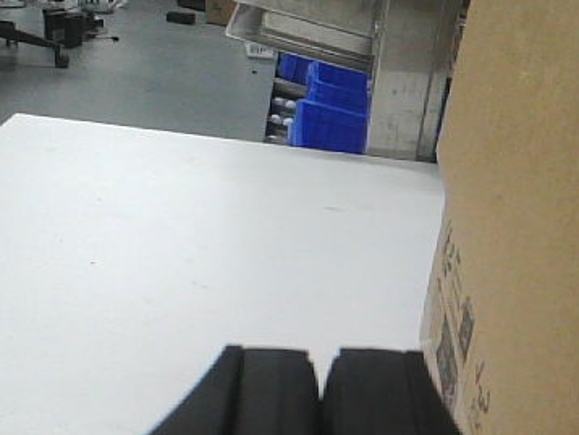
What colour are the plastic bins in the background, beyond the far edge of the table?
The bins are blue.
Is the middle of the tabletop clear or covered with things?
The middle of the tabletop is clear.
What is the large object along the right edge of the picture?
A cardboard box
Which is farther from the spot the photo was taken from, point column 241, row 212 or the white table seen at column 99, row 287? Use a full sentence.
Between the white table seen at column 99, row 287 and point column 241, row 212, the one that lies farther from the camera is point column 241, row 212.
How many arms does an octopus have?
An octopus has eight arms.
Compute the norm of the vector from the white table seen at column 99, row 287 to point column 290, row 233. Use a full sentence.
A string stretched from the white table seen at column 99, row 287 to point column 290, row 233 would measure 15.1 cm.
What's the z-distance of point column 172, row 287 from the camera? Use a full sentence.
The camera's distance to point column 172, row 287 comes out to 49.1 cm.
